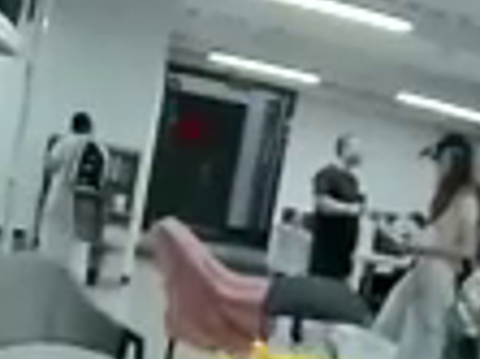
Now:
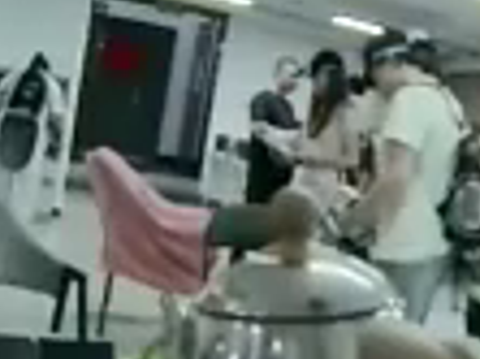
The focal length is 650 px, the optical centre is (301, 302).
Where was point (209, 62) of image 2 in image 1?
[278, 137]
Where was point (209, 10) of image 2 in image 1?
[278, 88]
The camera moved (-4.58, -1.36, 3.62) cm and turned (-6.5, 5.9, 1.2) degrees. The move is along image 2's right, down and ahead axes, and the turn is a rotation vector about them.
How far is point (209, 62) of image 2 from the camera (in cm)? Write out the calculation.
Match in image 1: (278, 137)
Lens distortion: too large to triangulate
Estimated depth ≈ 485.9 cm
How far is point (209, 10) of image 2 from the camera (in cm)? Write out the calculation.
Match in image 1: (278, 88)
Lens distortion: too large to triangulate
Estimated depth ≈ 478.7 cm
